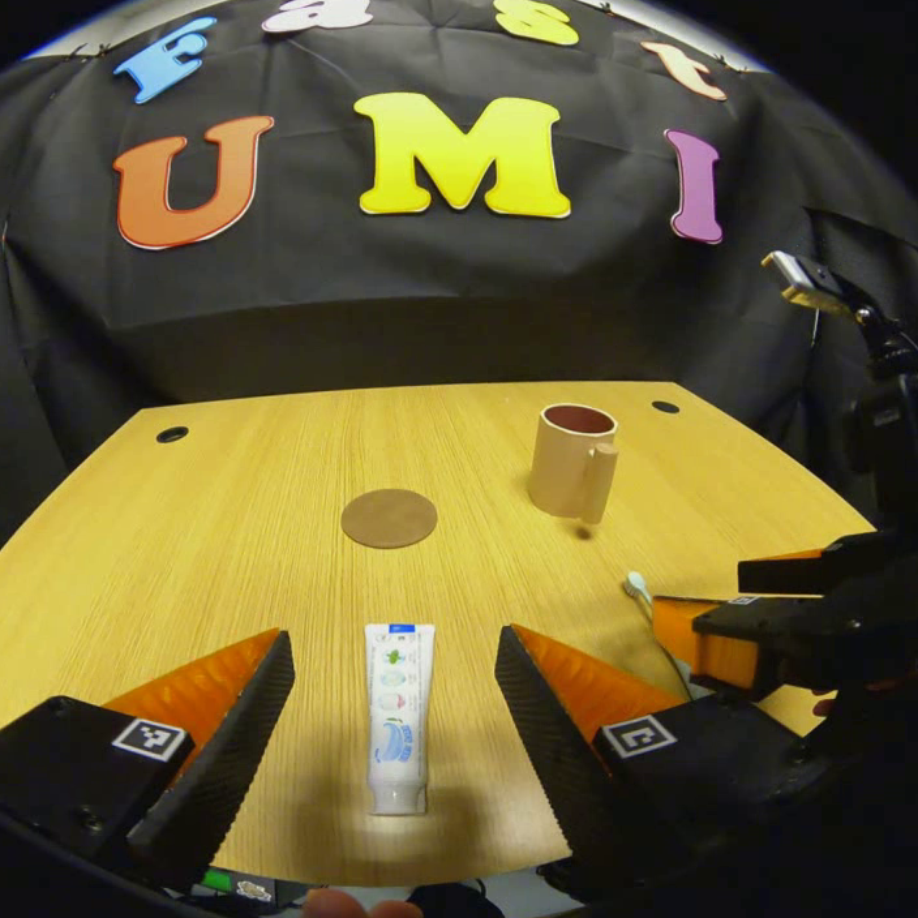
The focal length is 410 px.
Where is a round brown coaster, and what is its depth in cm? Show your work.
Position in the image: (389, 517)
Edge pixels: (342, 518), (436, 518)
Size in the image = 436 - 342 = 94 px
True size: about 8.3 cm
Depth = focal length * true size / size in the image = 410 * 8.3 / 94 = 36.2 cm
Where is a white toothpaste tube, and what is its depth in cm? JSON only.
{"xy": [395, 640], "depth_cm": 23.1}
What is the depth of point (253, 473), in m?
0.435
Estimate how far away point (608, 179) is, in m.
0.486
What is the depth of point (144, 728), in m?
0.062
